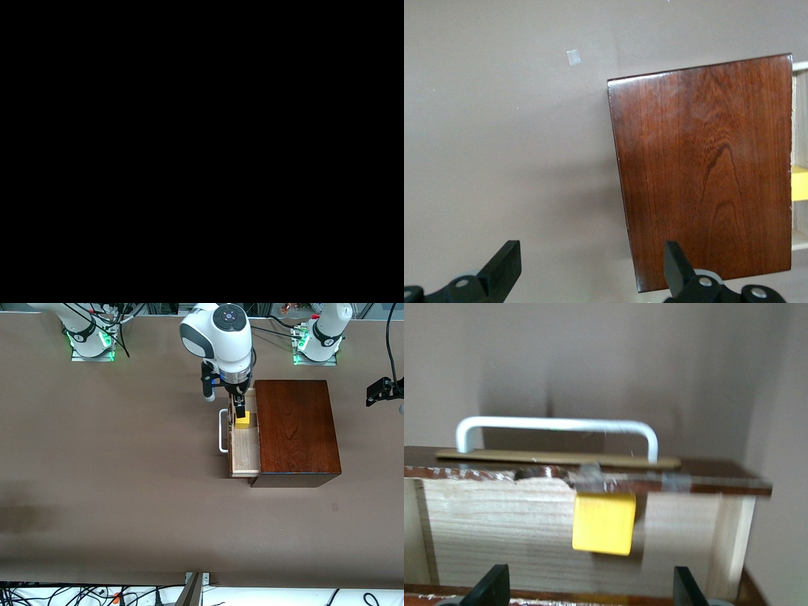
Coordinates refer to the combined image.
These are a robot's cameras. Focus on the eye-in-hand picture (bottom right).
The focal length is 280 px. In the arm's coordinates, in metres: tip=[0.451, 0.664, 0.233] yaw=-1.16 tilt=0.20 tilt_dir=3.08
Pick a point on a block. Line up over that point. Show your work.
Block: pixel (604, 523)
Spot straight below the gripper: (606, 520)
Gap right in the image ≈ -0.001 m
Gap up in the image ≈ -0.003 m
Image right, in the arm's axes = (cos(yaw), sin(yaw)) = (cos(-1.16), sin(-1.16)) = (0.399, -0.917)
Image up, in the arm's axes = (-sin(yaw), cos(yaw)) = (0.917, 0.399)
Move = gap right × image right + gap up × image up = -0.001 × (0.399, -0.917) + (-0.003) × (0.917, 0.399) = (-0.003, 0.000) m
Goal = tip + move = (0.451, 0.664) + (-0.003, 0.000) = (0.448, 0.664) m
Length of the move = √((-0.003)² + 0.000²) = 0.003 m
Already lined up (within 0.02 m)? 0.003 < 0.02, so yes
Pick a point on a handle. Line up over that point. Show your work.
Handle: pixel (557, 426)
Spot straight below the gripper: (606, 520)
Gap right in the image ≈ -0.038 m
Gap up in the image ≈ 0.074 m
Image right, in the arm's axes = (cos(yaw), sin(yaw)) = (cos(-1.16), sin(-1.16)) = (0.399, -0.917)
Image up, in the arm's axes = (-sin(yaw), cos(yaw)) = (0.917, 0.399)
Move = gap right × image right + gap up × image up = -0.038 × (0.399, -0.917) + 0.074 × (0.917, 0.399) = (0.053, 0.064) m
Goal = tip + move = (0.451, 0.664) + (0.053, 0.064) = (0.504, 0.728) m
Length of the move = √(0.053² + 0.064²) = 0.083 m
Already lined up (within 0.02 m)? 0.083 ≥ 0.02, so no
